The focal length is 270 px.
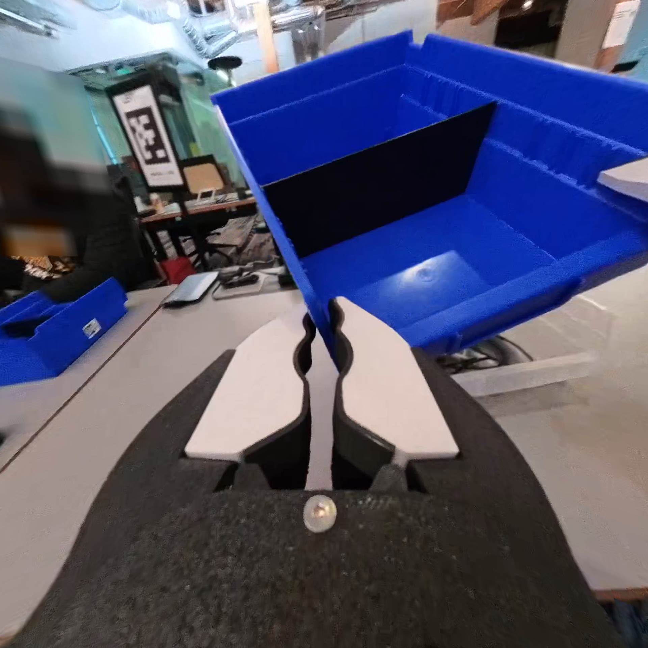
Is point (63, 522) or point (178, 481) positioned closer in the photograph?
point (178, 481)

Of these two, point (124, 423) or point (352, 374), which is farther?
point (124, 423)

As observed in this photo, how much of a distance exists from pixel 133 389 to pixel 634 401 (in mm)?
703

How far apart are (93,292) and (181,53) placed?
5.454 meters

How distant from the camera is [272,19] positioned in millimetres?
3887

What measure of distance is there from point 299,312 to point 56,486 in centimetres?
44.2

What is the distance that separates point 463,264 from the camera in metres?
0.226

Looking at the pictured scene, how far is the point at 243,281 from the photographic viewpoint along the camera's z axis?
75.9cm

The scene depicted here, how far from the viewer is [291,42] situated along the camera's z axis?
4.760 metres

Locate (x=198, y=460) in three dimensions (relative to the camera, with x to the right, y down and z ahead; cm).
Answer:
(-2.8, 3.1, 6.1)

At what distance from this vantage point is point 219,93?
0.247 meters

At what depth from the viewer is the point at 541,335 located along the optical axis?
423mm

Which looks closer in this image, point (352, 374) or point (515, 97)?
point (352, 374)

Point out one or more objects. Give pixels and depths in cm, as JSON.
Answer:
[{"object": "grey table", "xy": [175, 369], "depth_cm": 50.0}, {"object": "black divider", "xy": [369, 196], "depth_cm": 23.0}, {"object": "laptop", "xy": [193, 287], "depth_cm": 77.0}, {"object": "blue bin", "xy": [439, 281], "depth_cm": 22.2}]

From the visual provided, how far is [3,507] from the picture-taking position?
32.6cm

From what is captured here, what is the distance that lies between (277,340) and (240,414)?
0.106 feet

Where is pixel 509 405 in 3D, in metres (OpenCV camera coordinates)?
(0.227, 0.099, 0.334)

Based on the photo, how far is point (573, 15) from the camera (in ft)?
15.035
